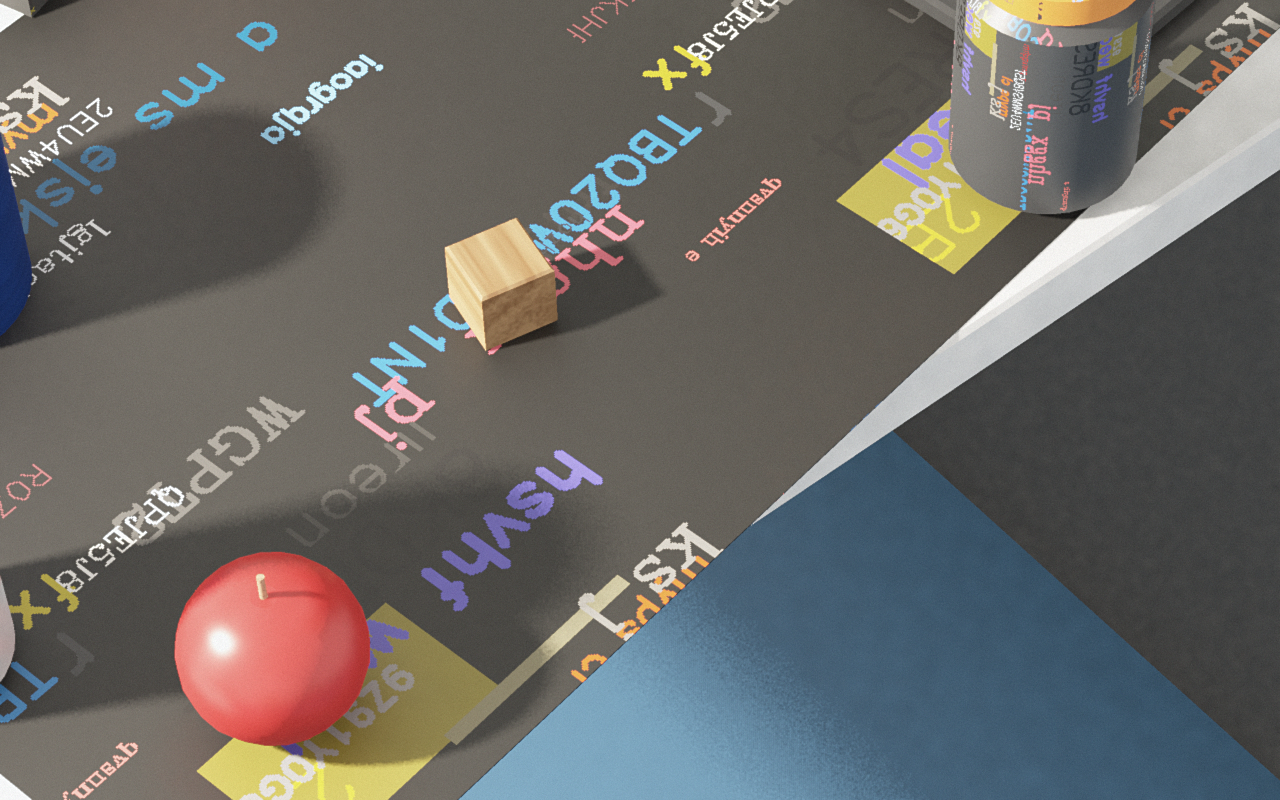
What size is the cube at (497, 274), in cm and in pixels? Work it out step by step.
Real size ≈ 3.8 cm
Opposite edges: (480, 233), (523, 334)
Size in the image = √((523 − 480)² + (334 − 233)²) = 110 px
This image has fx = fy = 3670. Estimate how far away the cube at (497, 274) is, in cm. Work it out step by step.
Depth = focal length × real size / size in the image = 3670 × 3.8 / 110 = 126.8 cm
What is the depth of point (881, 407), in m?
1.253
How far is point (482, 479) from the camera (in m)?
1.224
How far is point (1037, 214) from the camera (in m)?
1.292
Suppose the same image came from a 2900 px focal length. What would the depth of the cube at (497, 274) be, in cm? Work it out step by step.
Depth = focal length × real size / size in the image = 2900 × 3.8 / 110 = 100.2 cm
